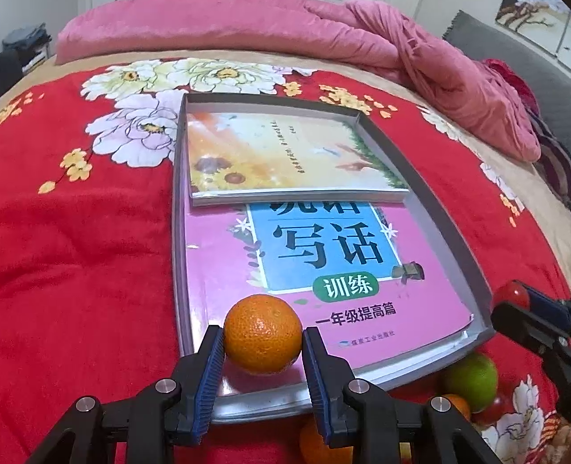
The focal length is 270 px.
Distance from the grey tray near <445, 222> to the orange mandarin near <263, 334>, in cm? 20.6 centimeters
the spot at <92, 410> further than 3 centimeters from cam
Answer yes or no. Yes
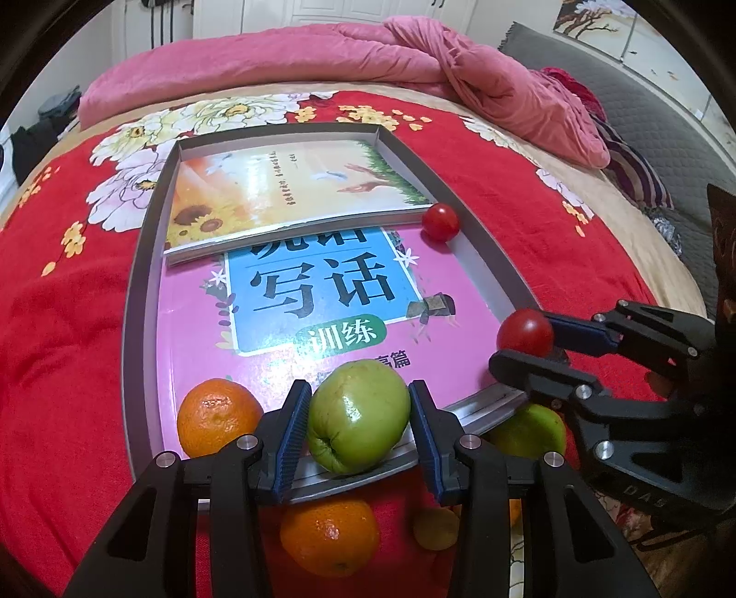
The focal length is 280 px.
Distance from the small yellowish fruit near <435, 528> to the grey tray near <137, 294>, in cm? 19.1 centimeters
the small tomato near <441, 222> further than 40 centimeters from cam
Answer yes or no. No
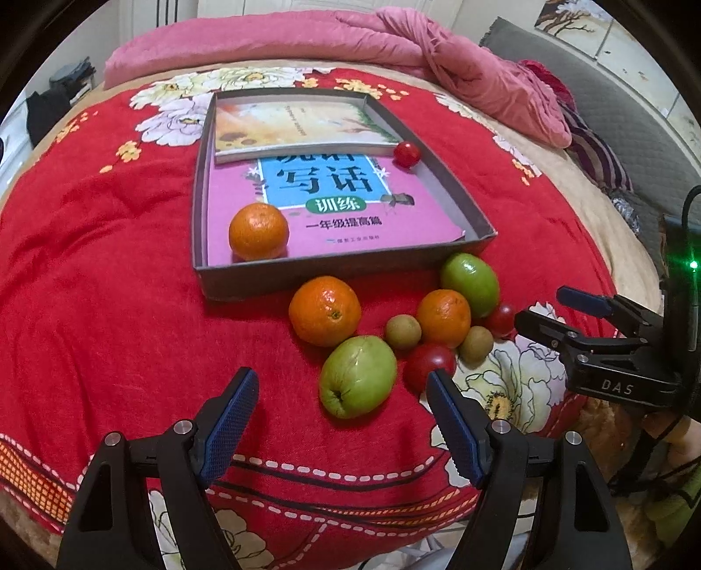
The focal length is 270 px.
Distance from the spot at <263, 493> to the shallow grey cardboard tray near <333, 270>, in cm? 13.8 centimeters
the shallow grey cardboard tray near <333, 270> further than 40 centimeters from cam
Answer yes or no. No
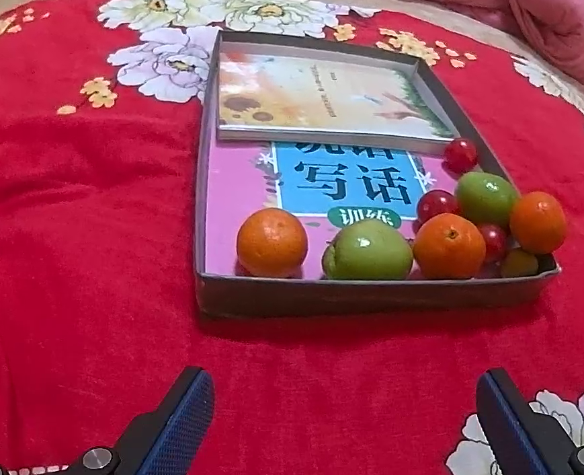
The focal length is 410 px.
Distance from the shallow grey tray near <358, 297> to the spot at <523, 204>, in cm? 12.3 centimeters
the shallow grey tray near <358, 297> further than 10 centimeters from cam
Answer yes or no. Yes
